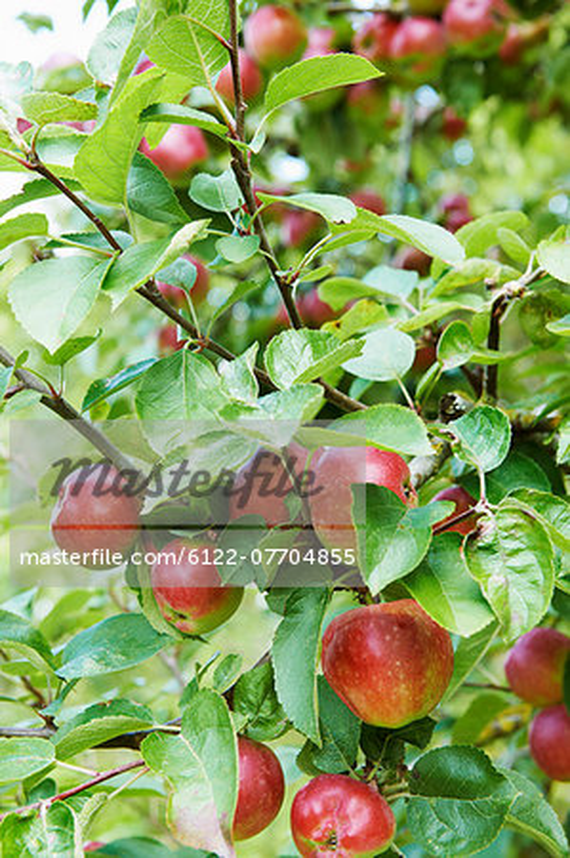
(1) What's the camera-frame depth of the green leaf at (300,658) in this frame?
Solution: about 716 millimeters
